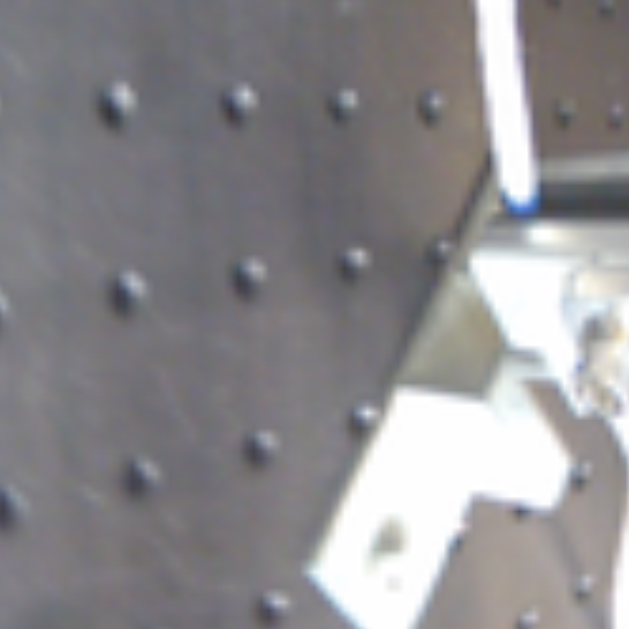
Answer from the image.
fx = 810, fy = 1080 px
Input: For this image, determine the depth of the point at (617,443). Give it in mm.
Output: It's about 221mm away.
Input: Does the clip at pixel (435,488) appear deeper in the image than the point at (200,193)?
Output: yes
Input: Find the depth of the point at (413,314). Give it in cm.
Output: Roughly 17cm.
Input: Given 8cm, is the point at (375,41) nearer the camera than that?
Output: no
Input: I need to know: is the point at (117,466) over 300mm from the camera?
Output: no
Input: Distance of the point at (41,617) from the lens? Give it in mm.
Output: 129mm from the camera.
